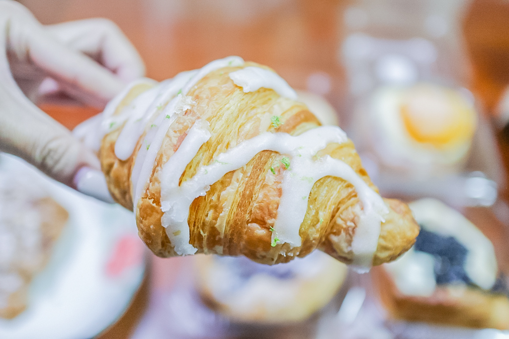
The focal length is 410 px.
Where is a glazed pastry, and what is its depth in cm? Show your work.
Pixel: (244, 171)
Opposite edges: (101, 120), (414, 235)
Size in pixels = sqrt((414 - 101)^2 + (235 - 120)^2) = 333 px
Physical size: about 12.6 cm
Depth = focal length * physical size / size in pixels = 410 * 12.6 / 333 = 15.5 cm
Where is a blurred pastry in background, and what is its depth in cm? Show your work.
Pixel: (268, 287)
Opposite edges: (198, 288), (340, 286)
Size in pixels = sqrt((340 - 198)^2 + (288 - 286)^2) = 142 px
Physical size: about 11.0 cm
Depth = focal length * physical size / size in pixels = 410 * 11.0 / 142 = 31.8 cm
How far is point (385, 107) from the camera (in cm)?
41.5
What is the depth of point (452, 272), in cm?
31.6
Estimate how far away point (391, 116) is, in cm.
41.0
